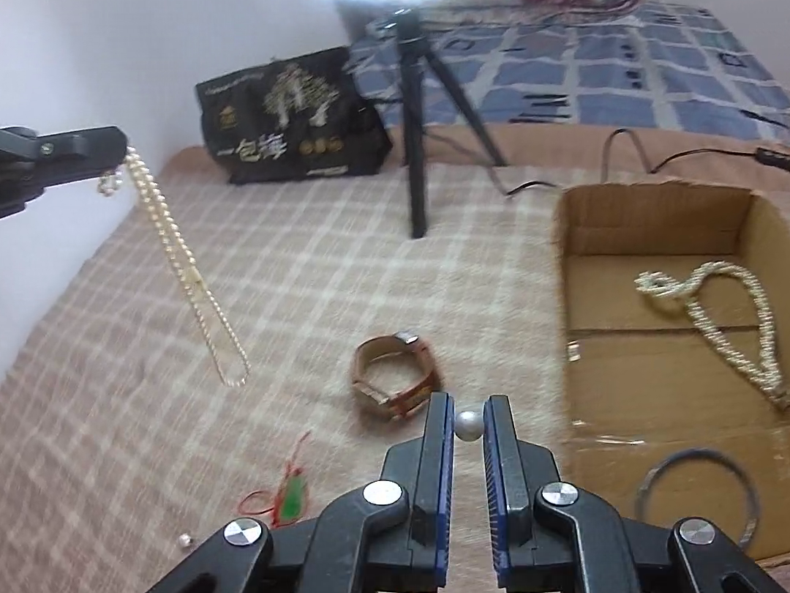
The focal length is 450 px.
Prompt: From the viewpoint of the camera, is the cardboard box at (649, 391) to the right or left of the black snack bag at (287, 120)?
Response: right

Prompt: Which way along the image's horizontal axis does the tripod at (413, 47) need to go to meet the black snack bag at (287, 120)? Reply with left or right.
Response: left

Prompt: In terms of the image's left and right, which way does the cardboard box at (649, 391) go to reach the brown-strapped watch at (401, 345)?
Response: left

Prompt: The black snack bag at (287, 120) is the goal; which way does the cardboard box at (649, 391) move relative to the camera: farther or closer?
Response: farther

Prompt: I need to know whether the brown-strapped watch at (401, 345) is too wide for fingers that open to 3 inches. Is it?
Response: no

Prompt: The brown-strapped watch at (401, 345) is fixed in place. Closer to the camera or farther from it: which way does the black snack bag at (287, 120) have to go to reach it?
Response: closer

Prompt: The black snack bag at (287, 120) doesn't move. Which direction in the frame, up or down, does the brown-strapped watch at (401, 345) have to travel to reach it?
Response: up

